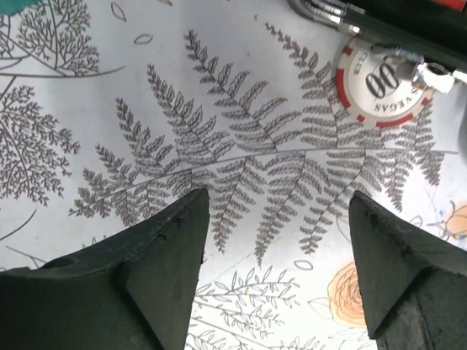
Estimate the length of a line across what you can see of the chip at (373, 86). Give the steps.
Actual size ~ 3.8 cm
Edges: (336, 68), (420, 109)
Apparent size = sqrt((420 - 336)**2 + (109 - 68)**2) = 93 px
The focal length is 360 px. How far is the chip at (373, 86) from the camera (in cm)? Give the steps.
Distance = focal length * actual size / apparent size = 360 * 3.8 / 93 = 14.7 cm
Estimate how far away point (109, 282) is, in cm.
6.5
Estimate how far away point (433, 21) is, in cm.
9.8
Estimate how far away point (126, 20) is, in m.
0.130
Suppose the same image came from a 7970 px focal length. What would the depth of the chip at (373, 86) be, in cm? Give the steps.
Distance = focal length * actual size / apparent size = 7970 * 3.8 / 93 = 325.7 cm
